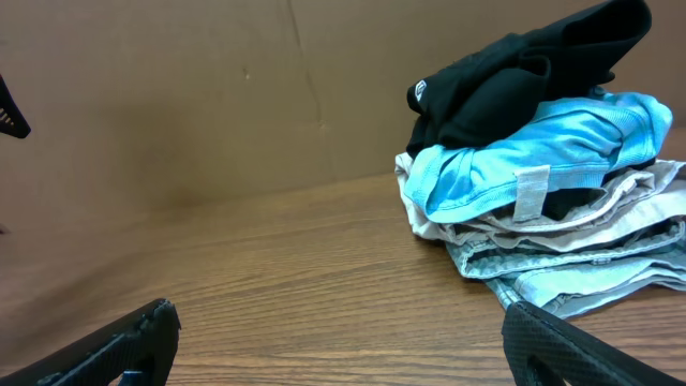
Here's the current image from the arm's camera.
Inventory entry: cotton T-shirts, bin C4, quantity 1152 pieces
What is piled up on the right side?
A stack of folded clothes
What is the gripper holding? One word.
Nothing
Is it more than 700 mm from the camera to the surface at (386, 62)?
No.
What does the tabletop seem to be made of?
Wood
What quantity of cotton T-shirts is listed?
1152 pieces
